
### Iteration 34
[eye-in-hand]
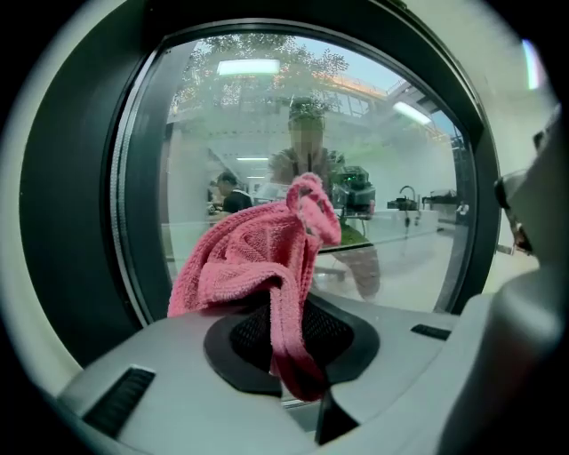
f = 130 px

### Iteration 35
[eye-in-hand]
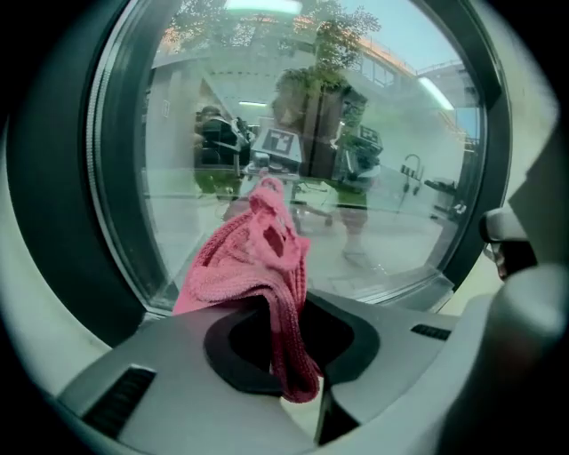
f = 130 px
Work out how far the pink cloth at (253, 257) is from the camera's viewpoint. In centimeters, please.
Along the camera's viewing axis, the pink cloth at (253, 257) is 8.7 centimeters out.
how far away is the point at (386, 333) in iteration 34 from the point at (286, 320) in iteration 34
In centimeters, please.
A straight line from the point at (286, 320) in iteration 34 to the point at (386, 333) in iteration 34 would be 5.6 centimeters long.
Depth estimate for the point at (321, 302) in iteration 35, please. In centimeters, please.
From where the picture was taken, the point at (321, 302) in iteration 35 is about 7.7 centimeters away.
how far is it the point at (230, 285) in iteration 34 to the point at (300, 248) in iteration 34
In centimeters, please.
The actual distance between the point at (230, 285) in iteration 34 and the point at (300, 248) in iteration 34 is close to 5.1 centimeters.
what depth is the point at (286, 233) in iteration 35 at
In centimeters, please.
The point at (286, 233) in iteration 35 appears at a camera distance of 9.4 centimeters.
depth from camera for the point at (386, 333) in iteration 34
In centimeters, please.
The distance from the camera to the point at (386, 333) in iteration 34 is 4.0 centimeters.
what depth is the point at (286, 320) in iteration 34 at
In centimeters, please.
The camera sees the point at (286, 320) in iteration 34 at a depth of 7.2 centimeters.
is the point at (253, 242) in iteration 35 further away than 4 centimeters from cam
Yes.
